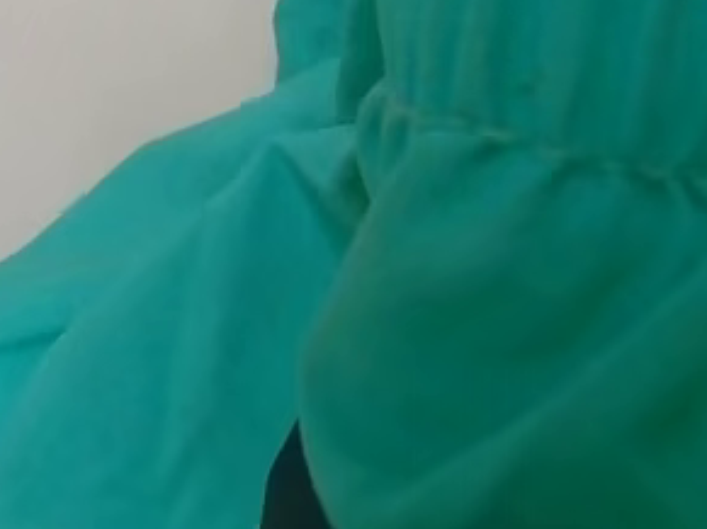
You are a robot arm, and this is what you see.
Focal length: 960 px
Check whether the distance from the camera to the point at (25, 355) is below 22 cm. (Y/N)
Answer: Y
